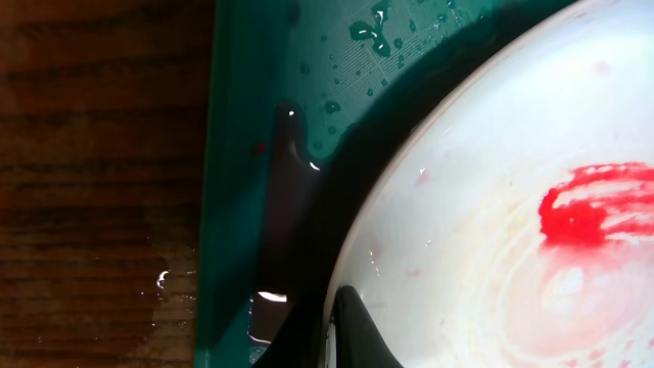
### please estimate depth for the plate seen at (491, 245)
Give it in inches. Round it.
Around 4 in.

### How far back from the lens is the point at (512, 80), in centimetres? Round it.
Depth: 8 cm.

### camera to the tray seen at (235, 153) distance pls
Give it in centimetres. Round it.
8 cm.

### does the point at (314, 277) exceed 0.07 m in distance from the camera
Yes.

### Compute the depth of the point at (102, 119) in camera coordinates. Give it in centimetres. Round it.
Around 8 cm.

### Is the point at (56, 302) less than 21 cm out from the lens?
Yes.

